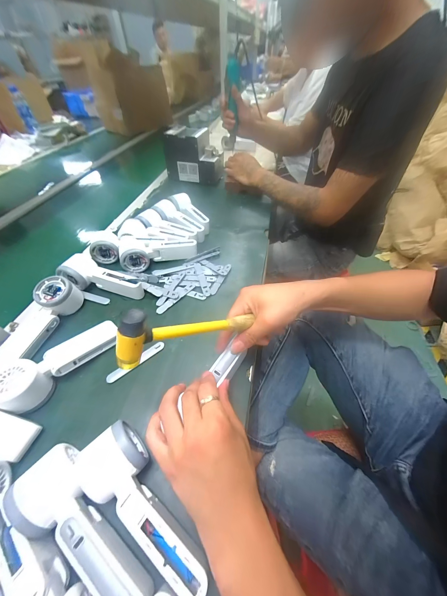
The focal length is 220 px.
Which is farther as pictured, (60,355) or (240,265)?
(240,265)

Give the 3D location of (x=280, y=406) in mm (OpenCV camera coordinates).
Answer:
(106, 203, 405)

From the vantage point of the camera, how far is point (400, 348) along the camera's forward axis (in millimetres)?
419

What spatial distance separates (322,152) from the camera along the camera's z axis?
2.032 feet

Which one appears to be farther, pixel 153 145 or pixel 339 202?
pixel 153 145

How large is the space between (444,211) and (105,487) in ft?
6.588

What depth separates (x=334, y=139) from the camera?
572 mm

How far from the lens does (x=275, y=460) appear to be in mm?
400

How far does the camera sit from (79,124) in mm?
1223

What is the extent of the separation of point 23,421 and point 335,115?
0.874 metres

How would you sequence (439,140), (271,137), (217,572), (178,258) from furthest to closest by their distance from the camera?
1. (439,140)
2. (271,137)
3. (178,258)
4. (217,572)

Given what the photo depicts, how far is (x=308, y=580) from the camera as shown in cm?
45.8

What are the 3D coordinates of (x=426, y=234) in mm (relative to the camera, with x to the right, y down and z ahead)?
(1295, -404, 1385)

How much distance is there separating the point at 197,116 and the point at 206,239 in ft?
4.903

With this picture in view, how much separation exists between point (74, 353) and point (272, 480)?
40.1 centimetres

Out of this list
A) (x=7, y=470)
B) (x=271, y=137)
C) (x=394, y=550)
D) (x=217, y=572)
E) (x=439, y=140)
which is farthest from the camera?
(x=439, y=140)

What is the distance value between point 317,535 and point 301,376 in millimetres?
228

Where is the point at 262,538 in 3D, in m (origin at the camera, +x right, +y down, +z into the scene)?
(0.033, 0.200, 0.181)

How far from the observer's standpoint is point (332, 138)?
57.7cm

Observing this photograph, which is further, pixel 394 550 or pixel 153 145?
pixel 153 145

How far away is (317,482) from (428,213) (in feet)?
5.761

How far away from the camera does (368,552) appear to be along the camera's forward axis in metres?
0.285

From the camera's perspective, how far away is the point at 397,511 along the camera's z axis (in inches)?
11.81
